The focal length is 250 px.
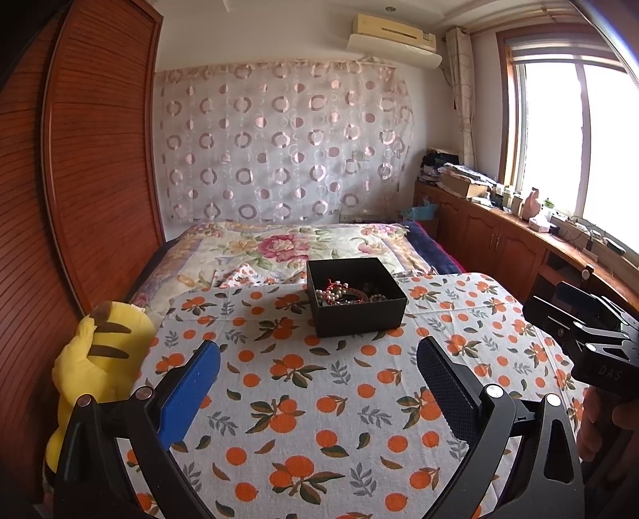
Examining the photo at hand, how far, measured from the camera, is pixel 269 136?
181.3 cm

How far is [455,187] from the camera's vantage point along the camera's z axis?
1659mm

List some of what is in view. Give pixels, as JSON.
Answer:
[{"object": "box", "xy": [355, 298]}]

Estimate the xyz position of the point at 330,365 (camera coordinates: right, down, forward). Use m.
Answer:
(0.015, 0.118, 0.295)

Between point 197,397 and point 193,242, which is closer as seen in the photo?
point 197,397

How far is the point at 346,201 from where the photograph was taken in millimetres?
2194

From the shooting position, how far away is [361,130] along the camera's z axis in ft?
6.167

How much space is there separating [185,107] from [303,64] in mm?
1067

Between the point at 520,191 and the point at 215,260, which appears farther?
the point at 520,191

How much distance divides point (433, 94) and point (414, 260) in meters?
1.899

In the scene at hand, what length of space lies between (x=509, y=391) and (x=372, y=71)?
7.827ft

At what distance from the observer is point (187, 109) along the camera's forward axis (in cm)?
153.8

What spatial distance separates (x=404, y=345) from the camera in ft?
1.058

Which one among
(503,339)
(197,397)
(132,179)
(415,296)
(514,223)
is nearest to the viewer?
(197,397)

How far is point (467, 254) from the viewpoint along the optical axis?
5.212ft

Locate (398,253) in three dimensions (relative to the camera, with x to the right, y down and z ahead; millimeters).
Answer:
(408, -94, 1218)

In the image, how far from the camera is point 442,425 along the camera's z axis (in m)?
0.208

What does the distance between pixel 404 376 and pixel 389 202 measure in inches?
85.92
